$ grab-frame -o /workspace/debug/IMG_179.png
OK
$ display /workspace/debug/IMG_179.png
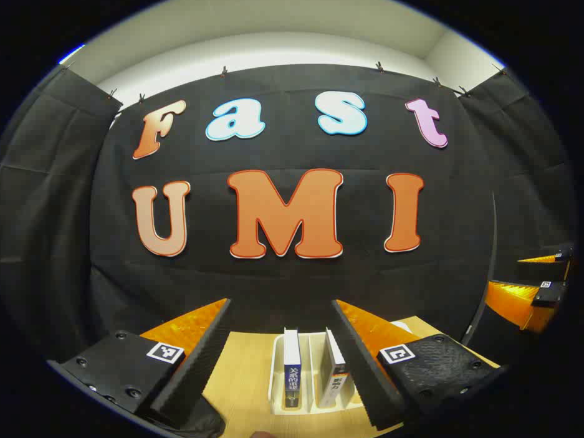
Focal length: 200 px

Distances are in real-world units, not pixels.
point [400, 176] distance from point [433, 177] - 18.1 centimeters
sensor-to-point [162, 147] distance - 67.6 centimeters
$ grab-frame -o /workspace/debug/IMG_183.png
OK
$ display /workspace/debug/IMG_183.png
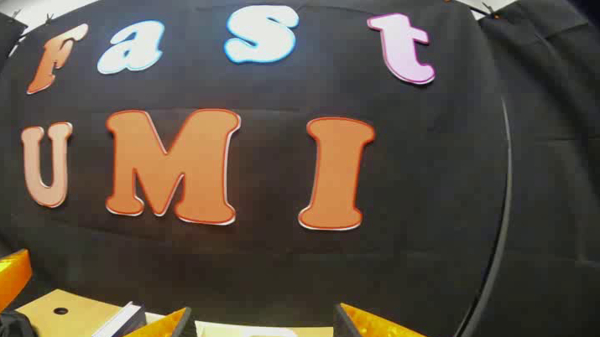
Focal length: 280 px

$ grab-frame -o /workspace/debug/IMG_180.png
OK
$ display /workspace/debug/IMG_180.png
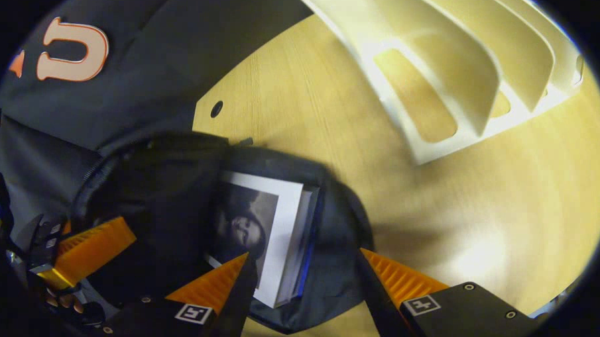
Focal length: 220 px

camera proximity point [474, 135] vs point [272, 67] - point [474, 135]
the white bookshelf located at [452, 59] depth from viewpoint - 18.3 centimeters
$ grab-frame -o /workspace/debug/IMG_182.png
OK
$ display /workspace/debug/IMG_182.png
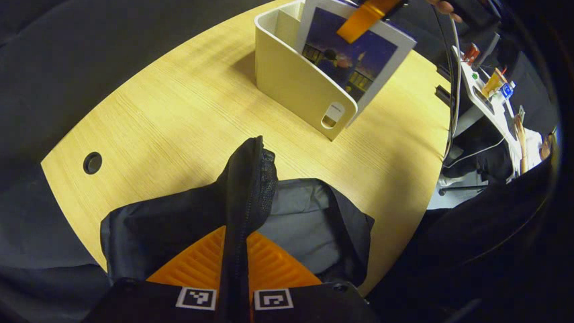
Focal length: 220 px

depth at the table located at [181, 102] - 42.8 centimeters
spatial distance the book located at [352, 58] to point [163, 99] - 41.8 centimeters
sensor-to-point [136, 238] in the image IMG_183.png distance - 60.8 centimeters
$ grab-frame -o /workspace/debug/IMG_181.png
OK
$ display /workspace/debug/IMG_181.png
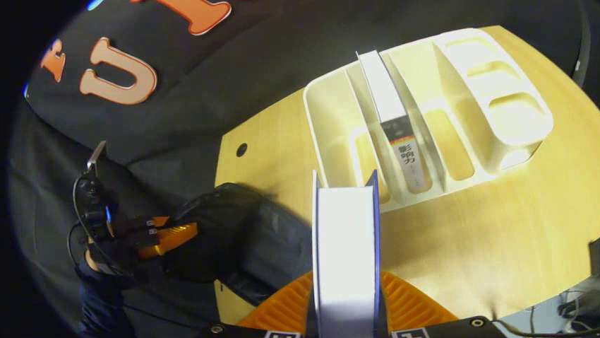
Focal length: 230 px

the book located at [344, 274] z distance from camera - 10.7 centimeters
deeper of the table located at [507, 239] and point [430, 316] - the table located at [507, 239]
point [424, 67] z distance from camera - 32.6 centimeters
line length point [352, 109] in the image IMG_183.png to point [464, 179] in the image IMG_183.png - 39.5 centimeters
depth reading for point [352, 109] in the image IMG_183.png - 64.0 centimeters
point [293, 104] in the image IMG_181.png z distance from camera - 71.2 centimeters
